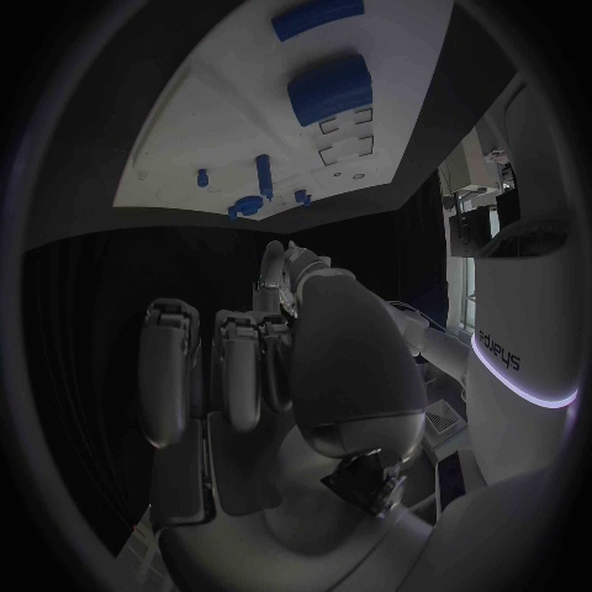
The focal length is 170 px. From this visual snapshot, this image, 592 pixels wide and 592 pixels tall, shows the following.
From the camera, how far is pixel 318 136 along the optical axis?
15.4cm

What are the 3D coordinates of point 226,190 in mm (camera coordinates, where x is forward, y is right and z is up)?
(226, -103, 127)

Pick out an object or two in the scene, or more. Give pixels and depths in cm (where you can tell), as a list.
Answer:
- round blue disc (247, 205): 31.3 cm
- large blue cylinder (331, 90)

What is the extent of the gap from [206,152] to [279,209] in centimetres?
30.5

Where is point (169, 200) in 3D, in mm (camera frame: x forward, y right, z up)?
(210, -201, 121)

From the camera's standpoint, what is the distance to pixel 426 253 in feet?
3.623

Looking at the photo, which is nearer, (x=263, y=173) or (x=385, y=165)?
(x=263, y=173)

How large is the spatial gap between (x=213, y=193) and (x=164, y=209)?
0.102 meters

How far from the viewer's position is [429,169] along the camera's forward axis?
0.256 m

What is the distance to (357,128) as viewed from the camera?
0.454 feet

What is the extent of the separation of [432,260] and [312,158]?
139.8 cm

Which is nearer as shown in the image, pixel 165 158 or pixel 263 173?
pixel 165 158

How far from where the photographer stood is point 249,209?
0.323 meters

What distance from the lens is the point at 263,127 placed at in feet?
0.434

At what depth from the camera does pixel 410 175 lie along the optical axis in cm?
29.5

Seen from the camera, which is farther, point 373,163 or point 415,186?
point 415,186

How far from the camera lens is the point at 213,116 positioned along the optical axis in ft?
0.313

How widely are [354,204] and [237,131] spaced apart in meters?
0.484
